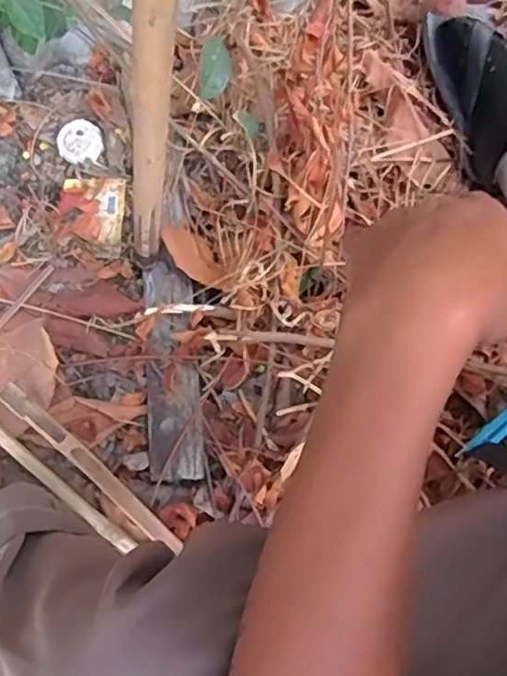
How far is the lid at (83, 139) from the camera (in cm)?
82.8
